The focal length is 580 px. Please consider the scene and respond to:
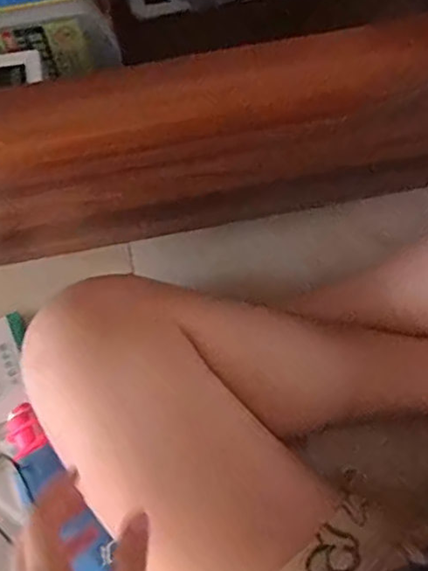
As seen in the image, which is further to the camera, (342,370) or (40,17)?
(342,370)

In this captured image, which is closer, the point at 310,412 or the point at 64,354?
the point at 64,354

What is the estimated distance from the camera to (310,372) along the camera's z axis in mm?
503

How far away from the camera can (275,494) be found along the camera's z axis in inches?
17.00

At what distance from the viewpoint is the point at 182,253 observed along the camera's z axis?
25.19 inches

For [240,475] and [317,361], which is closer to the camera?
[240,475]

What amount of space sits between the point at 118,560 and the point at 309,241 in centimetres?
40.6

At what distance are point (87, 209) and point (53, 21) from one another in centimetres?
15.0

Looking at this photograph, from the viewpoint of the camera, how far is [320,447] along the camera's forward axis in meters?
0.585

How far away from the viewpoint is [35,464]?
51.3 centimetres

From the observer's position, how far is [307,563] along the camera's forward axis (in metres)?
0.424

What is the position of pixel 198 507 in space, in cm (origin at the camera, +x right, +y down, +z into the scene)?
(-1.1, 15.7, 41.9)

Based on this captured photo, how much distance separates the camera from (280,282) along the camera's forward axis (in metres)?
0.647

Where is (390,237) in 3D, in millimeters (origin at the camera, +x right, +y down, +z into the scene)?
(184, -50, 609)

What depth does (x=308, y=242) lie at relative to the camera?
62.9 centimetres

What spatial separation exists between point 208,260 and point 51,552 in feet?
1.269

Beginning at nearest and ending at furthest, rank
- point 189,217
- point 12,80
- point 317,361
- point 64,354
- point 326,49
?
point 326,49
point 64,354
point 12,80
point 317,361
point 189,217

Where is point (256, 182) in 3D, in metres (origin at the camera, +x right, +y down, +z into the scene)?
(0.037, -0.091, 0.510)

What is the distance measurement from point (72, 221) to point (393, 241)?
0.327m

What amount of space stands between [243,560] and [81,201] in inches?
11.72

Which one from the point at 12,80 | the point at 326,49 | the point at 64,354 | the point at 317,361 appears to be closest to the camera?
the point at 326,49

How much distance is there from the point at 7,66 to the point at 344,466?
1.548 ft

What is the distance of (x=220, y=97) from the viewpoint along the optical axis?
363 millimetres
